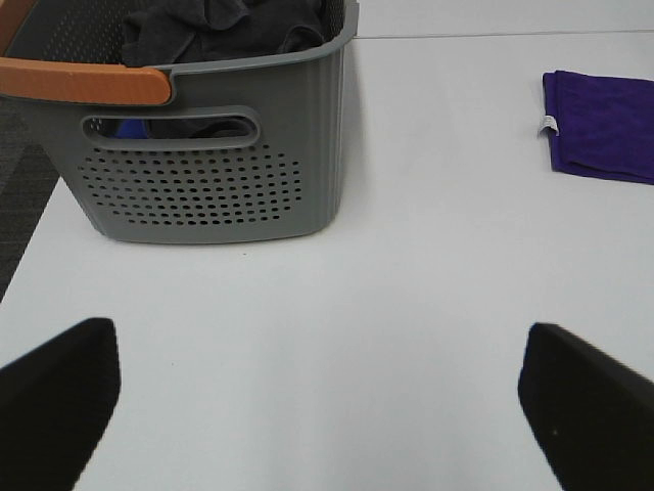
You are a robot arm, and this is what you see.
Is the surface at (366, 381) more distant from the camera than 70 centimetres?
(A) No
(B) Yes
(A) No
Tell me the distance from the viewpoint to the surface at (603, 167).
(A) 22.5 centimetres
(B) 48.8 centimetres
(B) 48.8 centimetres
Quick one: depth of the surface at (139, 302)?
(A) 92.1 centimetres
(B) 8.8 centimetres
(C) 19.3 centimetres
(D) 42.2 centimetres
(D) 42.2 centimetres
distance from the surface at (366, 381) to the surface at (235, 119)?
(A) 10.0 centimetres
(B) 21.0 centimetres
(B) 21.0 centimetres
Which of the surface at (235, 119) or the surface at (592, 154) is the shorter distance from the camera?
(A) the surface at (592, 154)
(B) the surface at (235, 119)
(B) the surface at (235, 119)
